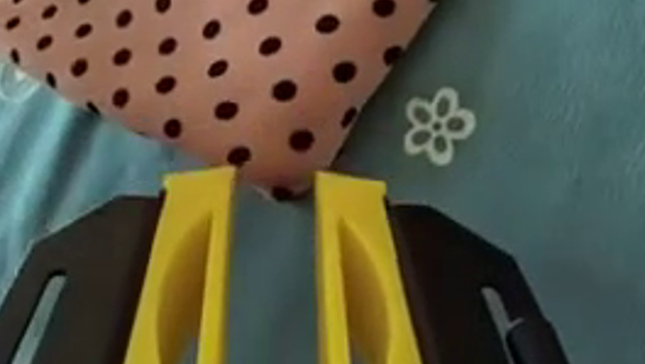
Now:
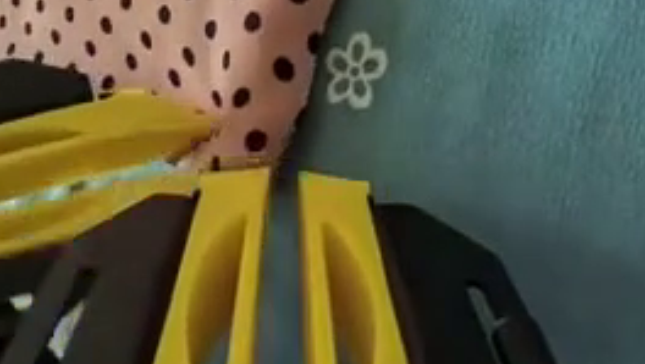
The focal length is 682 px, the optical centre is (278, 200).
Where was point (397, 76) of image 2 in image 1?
[483, 140]
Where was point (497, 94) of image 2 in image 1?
[585, 181]
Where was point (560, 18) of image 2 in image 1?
out of view
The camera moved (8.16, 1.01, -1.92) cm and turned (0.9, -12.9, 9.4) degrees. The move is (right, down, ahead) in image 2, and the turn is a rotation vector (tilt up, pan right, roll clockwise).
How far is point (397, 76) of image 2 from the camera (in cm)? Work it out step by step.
In image 1: (483, 140)
Lens distortion: small
Corrected for the turn = (483, 140) rotated by (-0.9, 12.9, -9.4) degrees = (651, 96)
Parallax in x = 651 - 397 = 254 px
Pixels from centre = 651 - 278 = 373 px
Depth = (focal length * move right - pixels from centre * move ahead) / parallax = (682 * 8.16 - 373 * (-1.92)) / 254 = (5565.12 - (-716.16)) / 254 = 6281.28 / 254 = 24.7 cm
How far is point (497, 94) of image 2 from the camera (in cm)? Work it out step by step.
In image 1: (585, 181)
Lens distortion: too large to triangulate
Depth ≈ 21.6 cm
